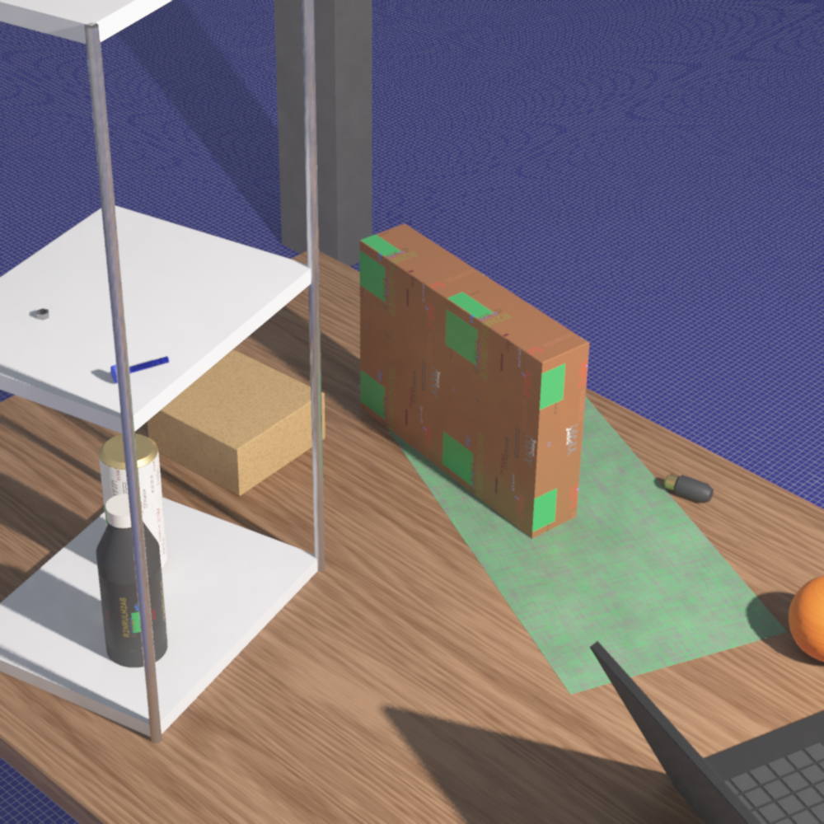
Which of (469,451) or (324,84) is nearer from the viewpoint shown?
(469,451)

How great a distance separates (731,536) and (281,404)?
1.538 ft

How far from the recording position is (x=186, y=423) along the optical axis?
192.0 cm

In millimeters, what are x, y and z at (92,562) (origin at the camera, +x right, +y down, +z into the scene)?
(-301, 142, 1807)

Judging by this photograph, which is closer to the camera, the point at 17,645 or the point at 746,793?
the point at 746,793

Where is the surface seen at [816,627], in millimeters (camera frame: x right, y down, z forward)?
(356, 189, 1686)

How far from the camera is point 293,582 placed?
5.859 feet

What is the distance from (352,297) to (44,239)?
1.742 meters

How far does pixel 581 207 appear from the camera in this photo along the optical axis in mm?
3959

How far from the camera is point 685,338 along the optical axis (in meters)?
3.553

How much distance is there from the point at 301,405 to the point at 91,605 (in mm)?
320

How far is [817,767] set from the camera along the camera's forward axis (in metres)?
1.600

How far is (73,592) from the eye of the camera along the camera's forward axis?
1772 mm

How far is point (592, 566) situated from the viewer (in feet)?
6.012

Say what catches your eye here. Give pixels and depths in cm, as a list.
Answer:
- bottle (124,588): 163.7 cm
- bolt (140,367): 149.1 cm

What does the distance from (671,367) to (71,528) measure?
1.799 meters

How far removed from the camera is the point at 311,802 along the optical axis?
158.0 centimetres

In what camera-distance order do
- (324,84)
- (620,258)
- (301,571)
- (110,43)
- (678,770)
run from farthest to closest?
(110,43) → (620,258) → (324,84) → (301,571) → (678,770)
